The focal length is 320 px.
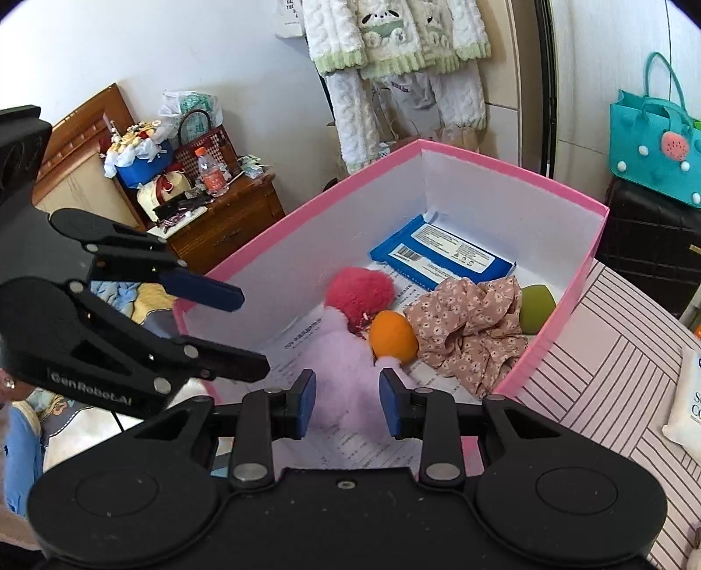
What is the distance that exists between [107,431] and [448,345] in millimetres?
754

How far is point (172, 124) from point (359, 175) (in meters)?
0.96

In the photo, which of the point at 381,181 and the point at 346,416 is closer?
the point at 346,416

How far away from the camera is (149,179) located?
2.857 ft

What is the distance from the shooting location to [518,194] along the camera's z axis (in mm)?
247

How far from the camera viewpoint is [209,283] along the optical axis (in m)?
0.20

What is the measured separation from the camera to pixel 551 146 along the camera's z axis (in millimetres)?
764

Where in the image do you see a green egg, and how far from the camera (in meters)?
(537,303), 0.234 meters

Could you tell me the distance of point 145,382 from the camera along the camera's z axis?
3.93 inches

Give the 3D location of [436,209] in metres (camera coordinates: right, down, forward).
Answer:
(0.103, -0.109, 0.352)

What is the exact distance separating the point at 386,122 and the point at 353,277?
1.31 metres

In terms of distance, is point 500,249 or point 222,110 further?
point 222,110

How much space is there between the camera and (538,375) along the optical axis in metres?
0.23

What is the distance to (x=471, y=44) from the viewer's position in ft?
2.22

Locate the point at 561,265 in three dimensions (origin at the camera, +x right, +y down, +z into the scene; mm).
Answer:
(196, -37, 248)

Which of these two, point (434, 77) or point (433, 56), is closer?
point (433, 56)

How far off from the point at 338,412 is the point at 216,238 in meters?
0.90

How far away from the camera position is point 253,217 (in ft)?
3.32
